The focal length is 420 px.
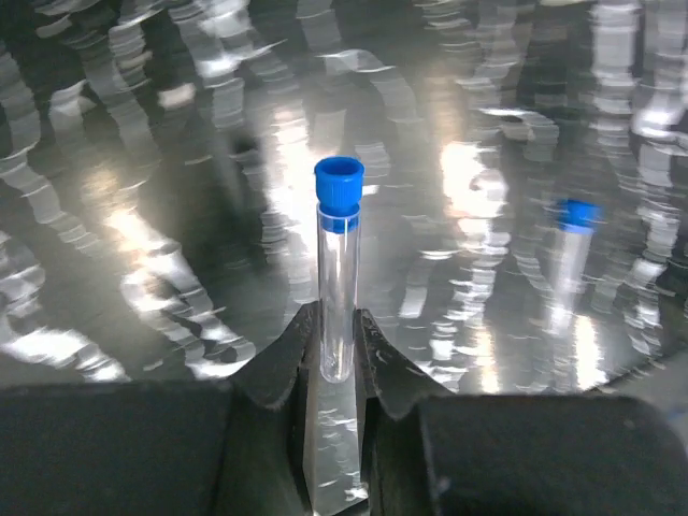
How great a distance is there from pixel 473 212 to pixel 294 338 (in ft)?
0.502

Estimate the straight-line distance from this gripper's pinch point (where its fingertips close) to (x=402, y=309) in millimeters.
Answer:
91

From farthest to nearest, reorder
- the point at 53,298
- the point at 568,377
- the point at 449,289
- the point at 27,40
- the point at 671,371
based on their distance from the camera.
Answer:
the point at 671,371
the point at 568,377
the point at 449,289
the point at 53,298
the point at 27,40

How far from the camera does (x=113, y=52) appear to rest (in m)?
0.156

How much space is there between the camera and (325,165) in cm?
11.1

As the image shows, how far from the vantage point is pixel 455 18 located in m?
0.192

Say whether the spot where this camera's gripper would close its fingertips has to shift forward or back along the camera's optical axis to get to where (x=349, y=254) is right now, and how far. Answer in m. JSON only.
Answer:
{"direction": "back", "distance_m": 0.020}

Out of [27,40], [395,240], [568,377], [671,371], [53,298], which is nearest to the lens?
[27,40]

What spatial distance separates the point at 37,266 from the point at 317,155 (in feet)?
0.416

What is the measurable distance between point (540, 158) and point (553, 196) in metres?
0.025

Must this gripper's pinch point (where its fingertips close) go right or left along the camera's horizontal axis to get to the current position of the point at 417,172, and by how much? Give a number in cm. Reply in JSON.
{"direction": "right", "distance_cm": 3.8}

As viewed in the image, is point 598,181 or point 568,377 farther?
point 568,377

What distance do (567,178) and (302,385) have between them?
0.223 metres

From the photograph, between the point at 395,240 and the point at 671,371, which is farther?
the point at 671,371

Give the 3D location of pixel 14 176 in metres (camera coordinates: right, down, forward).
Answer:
(-0.127, -0.033, 0.159)

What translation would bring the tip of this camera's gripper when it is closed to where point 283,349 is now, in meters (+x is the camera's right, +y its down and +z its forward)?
(-0.013, 0.002, -0.050)

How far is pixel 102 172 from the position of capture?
16.8 centimetres

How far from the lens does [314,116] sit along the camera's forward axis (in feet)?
0.613

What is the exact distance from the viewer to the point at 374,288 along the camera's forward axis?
0.224 metres

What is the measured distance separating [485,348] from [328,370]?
0.458 ft

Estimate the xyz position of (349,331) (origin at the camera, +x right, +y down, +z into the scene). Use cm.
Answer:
(0.2, 2.5, 15.3)

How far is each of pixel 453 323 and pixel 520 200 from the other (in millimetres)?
80

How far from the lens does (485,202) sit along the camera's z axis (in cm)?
22.9

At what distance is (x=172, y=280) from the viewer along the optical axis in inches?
7.46

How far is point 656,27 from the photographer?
228 millimetres

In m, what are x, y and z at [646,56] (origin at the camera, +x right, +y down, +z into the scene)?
(0.168, -0.115, 0.232)
